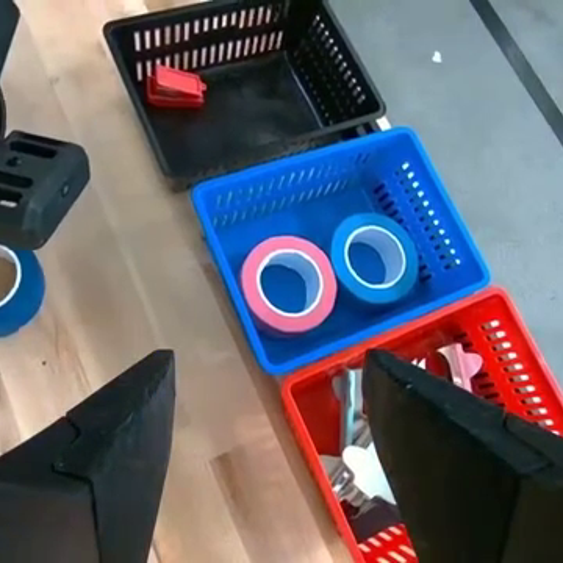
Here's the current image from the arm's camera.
Q1. If I add a logo on one half, which half makes it overlap the blue roll located at column 371, row 261, right or left?
A1. Right

Q2. Printed on a clear overhead transparency and flipped over, which side of the blue roll located at column 371, row 261 would the pink roll located at column 285, row 285 show up on, left or right?
A2. Right

